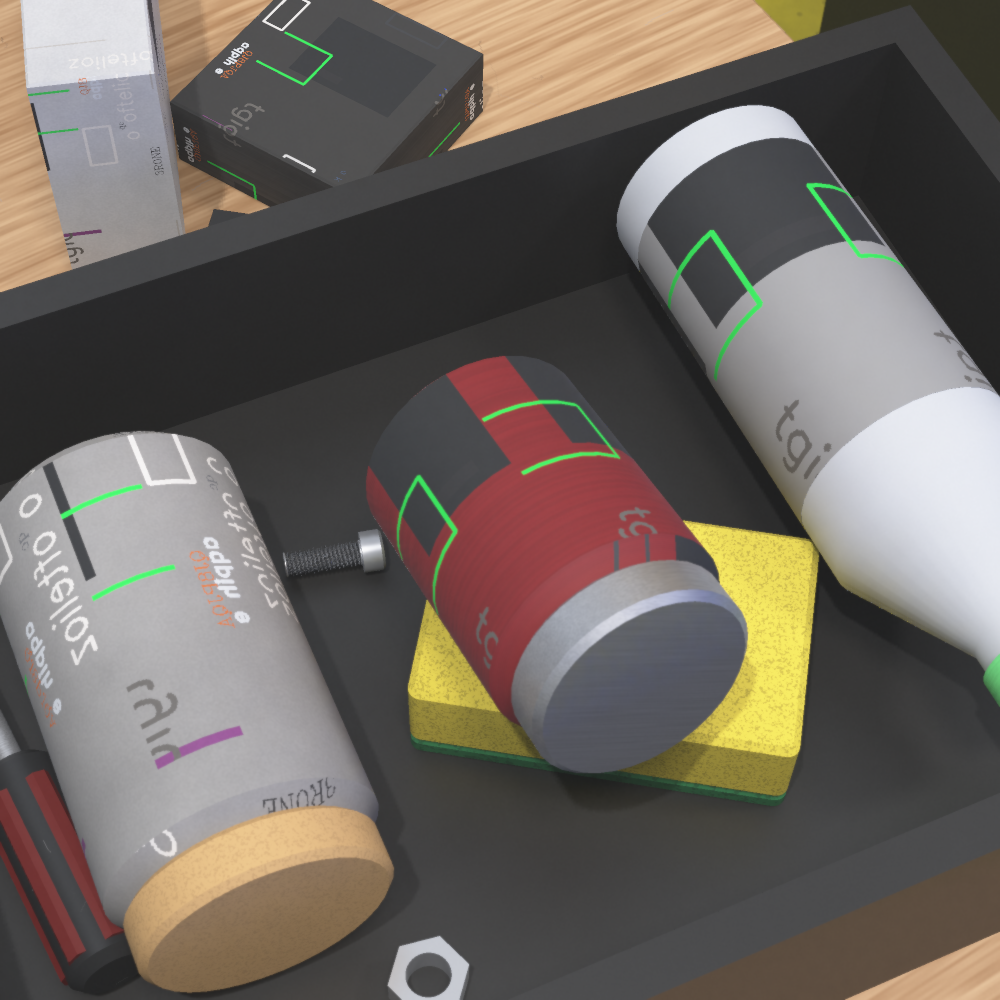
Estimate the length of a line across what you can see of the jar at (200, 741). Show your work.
Actual size ~ 15.0 cm
Edges: (94, 438), (280, 970)
Size in the image = sqrt((280 - 94)**2 + (970 - 438)**2) = 564 px
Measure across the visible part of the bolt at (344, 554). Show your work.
Actual size ~ 3.0 cm
Edges: (284, 565), (383, 548)
Size in the image = sqrt((383 - 284)**2 + (565 - 548)**2) = 100 px
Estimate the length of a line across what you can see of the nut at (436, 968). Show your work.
Actual size ~ 2.0 cm
Edges: (393, 968), (468, 968)
Size in the image = 468 - 393 = 75 px
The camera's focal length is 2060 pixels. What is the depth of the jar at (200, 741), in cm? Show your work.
Distance from the camera = focal length * actual size / size in the image = 2060 * 15.0 / 564 = 54.8 cm
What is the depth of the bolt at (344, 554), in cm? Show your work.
Distance from the camera = focal length * actual size / size in the image = 2060 * 3.0 / 100 = 61.8 cm
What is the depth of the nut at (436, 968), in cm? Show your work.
Distance from the camera = focal length * actual size / size in the image = 2060 * 2.0 / 75 = 54.9 cm
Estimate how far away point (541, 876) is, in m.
0.570
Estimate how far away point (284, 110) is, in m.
0.688
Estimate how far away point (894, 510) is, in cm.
54.8
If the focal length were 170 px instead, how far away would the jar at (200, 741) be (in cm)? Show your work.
Distance from the camera = focal length * actual size / size in the image = 170 * 15.0 / 564 = 4.5 cm
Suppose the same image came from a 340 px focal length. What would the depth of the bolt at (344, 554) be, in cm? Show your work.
Distance from the camera = focal length * actual size / size in the image = 340 * 3.0 / 100 = 10.2 cm
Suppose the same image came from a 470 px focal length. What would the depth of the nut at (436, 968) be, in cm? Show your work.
Distance from the camera = focal length * actual size / size in the image = 470 * 2.0 / 75 = 12.5 cm
